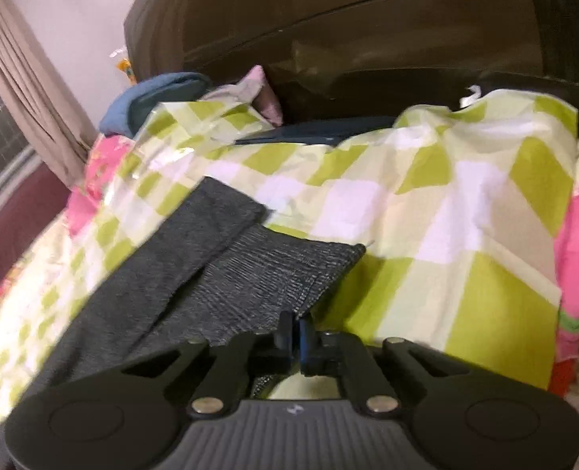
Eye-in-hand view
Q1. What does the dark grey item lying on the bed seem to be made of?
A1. Woven fabric

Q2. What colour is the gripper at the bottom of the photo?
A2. Black

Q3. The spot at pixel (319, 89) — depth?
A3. Roughly 490 mm from the viewpoint.

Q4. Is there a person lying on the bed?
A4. No, nobody is visible.

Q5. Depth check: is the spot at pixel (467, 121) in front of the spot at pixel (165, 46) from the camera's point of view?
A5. yes

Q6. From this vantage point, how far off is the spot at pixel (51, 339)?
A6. 336 mm or so.

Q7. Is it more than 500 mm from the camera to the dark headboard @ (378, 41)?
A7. no

